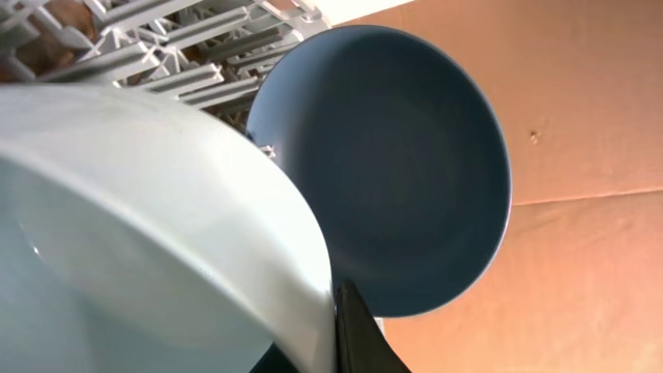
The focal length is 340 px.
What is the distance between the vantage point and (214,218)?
66 mm

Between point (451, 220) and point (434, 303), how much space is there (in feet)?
0.18

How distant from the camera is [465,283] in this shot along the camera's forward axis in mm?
203

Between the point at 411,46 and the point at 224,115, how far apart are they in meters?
0.21

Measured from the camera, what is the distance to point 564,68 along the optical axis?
0.55 m

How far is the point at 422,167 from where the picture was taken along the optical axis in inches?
9.43

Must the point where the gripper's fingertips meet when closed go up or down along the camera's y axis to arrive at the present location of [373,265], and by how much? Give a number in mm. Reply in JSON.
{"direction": "down", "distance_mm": 29}

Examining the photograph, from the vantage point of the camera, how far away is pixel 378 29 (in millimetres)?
200

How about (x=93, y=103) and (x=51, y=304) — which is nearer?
(x=93, y=103)

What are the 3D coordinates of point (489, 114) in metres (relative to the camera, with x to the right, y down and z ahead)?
(0.085, -0.037, 0.178)

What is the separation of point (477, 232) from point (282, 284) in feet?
0.57

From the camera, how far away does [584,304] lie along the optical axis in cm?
54.7

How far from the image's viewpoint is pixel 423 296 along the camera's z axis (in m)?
0.23

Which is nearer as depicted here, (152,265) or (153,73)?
(152,265)

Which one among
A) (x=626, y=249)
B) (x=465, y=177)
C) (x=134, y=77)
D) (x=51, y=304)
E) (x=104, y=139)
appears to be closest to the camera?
(x=104, y=139)

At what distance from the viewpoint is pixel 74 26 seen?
8.32 inches

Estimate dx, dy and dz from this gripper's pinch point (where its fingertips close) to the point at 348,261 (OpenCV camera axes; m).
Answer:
(0.017, 0.028, 0.181)

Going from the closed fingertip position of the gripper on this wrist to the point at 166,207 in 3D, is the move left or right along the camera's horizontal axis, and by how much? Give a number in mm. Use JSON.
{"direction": "left", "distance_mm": 29}

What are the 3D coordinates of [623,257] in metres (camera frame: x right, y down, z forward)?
(0.466, 0.115, 0.526)

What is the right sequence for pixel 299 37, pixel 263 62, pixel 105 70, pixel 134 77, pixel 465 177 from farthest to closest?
1. pixel 299 37
2. pixel 263 62
3. pixel 134 77
4. pixel 465 177
5. pixel 105 70

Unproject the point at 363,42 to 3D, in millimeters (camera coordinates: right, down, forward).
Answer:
(22, -91, 216)

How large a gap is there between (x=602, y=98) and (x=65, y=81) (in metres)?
0.68

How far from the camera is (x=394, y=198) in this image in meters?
0.26

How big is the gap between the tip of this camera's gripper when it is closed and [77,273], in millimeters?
95

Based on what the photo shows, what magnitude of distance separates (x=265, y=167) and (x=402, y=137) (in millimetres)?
173

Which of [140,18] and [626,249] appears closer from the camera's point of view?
[140,18]

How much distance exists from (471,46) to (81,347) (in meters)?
0.67
